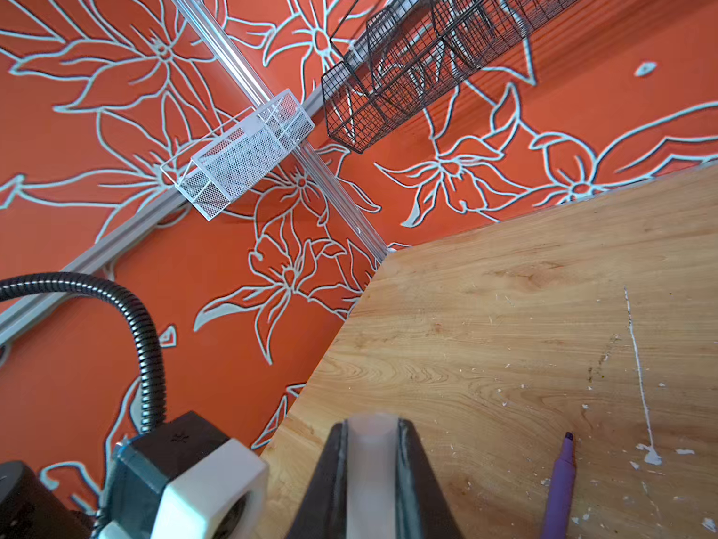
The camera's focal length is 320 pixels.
### Say which is nearer to the lens: the spot at (601, 275) or the spot at (307, 198). Answer in a sentence.
Of the spot at (601, 275) and the spot at (307, 198), the one in front from the camera's view is the spot at (601, 275).

### how far away is the spot at (283, 447) from the camera in this shot
Answer in a sentence.
Measured from the camera, the spot at (283, 447) is 571 mm away.

### If you stretched a string from the spot at (145, 256) straight to the spot at (283, 447), how long would it be? Answer in a sentence.
distance from the spot at (145, 256) to the spot at (283, 447) is roughly 400 mm

### Given 70 mm, is the spot at (191, 490) nearer the camera than that? (Y/N)
N

### Distance of the spot at (145, 256) from camera < 810 mm? (Y/N)
Y

### I want to know how far the spot at (560, 225) is from the camera. Answer in a sentence.
From the look of it, the spot at (560, 225) is 489 mm from the camera.

### From the spot at (560, 225), how far is the spot at (345, 412)? Answer in a sentence.
From the spot at (560, 225) to the spot at (345, 412) it is 447 mm.

